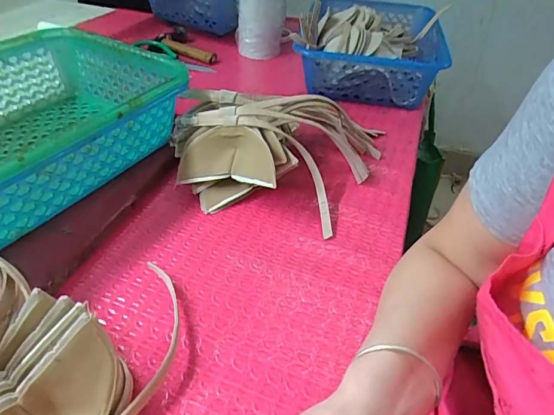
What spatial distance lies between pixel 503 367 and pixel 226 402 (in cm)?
20.3

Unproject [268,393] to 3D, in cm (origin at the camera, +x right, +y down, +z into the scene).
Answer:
(-0.7, 15.2, 33.1)

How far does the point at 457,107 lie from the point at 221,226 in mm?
1463

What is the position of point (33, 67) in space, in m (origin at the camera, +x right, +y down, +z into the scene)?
(-0.355, -0.204, 0.591)

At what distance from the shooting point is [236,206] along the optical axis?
0.505 m

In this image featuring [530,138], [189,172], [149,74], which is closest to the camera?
[530,138]

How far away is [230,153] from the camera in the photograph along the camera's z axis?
0.503m

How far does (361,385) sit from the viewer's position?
0.745 ft

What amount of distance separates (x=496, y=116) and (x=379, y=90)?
53.18 inches

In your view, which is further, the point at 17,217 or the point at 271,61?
the point at 271,61

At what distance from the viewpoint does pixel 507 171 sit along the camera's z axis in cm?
26.5

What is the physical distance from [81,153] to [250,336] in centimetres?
25.8

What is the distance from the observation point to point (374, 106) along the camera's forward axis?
715 millimetres

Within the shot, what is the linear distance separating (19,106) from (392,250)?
552mm

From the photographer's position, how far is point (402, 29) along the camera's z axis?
84.7 cm

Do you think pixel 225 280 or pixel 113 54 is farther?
pixel 113 54

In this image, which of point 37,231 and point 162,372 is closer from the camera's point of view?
point 162,372

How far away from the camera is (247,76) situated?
33.66 inches

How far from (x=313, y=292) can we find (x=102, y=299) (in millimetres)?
209

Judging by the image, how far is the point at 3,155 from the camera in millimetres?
512

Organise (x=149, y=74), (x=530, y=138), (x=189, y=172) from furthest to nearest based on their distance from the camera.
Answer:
(x=149, y=74) > (x=189, y=172) > (x=530, y=138)

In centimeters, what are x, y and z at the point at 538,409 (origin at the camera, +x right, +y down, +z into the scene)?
(14.1, 10.9, 21.9)

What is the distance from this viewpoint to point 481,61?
1.548 meters
